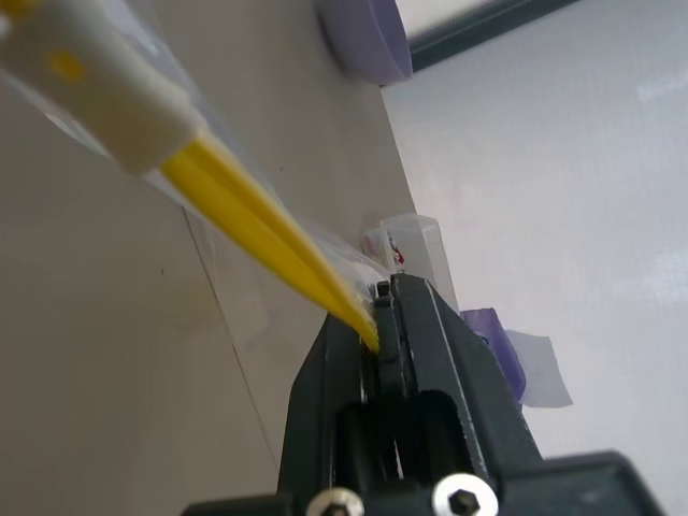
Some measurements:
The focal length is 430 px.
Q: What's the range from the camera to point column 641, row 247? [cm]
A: Approximately 69.8 cm.
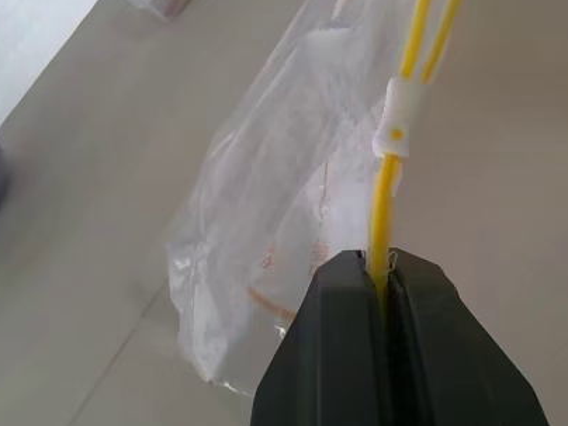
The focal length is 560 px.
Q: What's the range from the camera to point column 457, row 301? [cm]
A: Approximately 7.5 cm.
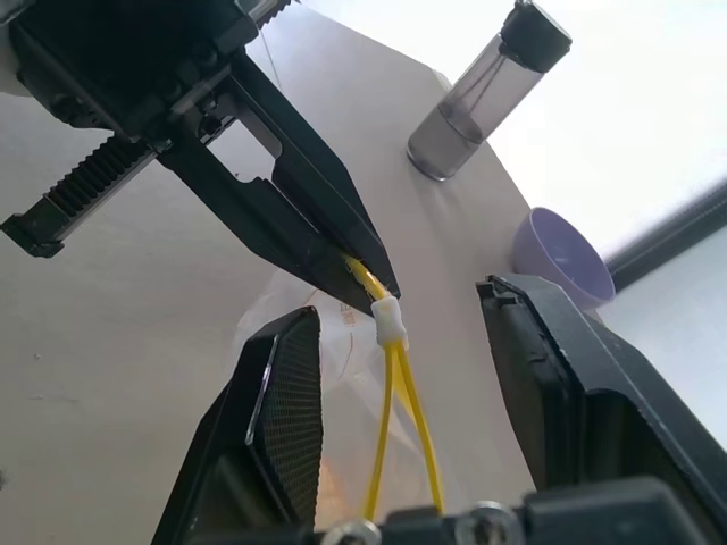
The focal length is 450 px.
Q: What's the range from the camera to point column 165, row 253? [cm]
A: Approximately 25.7 cm.
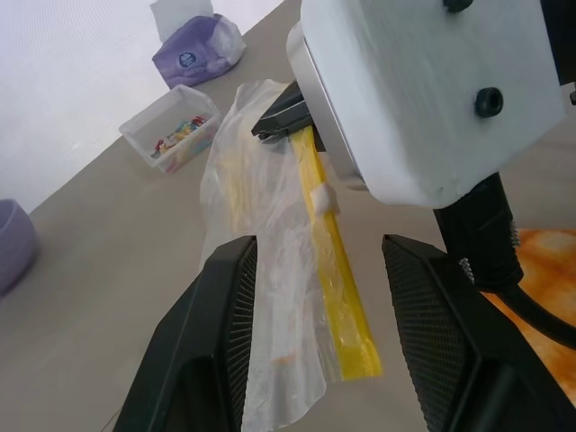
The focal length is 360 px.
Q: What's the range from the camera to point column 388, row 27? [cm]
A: Approximately 6.4 cm.
